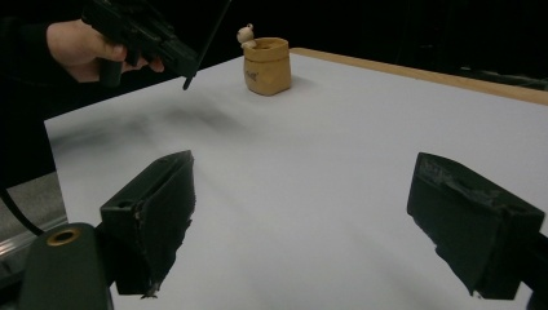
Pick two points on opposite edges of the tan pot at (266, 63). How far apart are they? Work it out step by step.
Actual span ≈ 7.4 cm
Opposite edges: (243, 63), (288, 56)
Apparent span = √((288 − 243)² + (63 − 56)²) = 46 px
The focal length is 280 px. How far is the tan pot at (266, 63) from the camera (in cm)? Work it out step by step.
Depth = focal length × actual span ÷ apparent span = 280 × 7.4 ÷ 46 = 45.0 cm
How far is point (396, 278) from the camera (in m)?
0.19
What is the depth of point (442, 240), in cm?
7.9
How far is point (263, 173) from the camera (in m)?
0.30
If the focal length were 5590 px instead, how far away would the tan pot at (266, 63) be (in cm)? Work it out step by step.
Depth = focal length × actual span ÷ apparent span = 5590 × 7.4 ÷ 46 = 899.3 cm
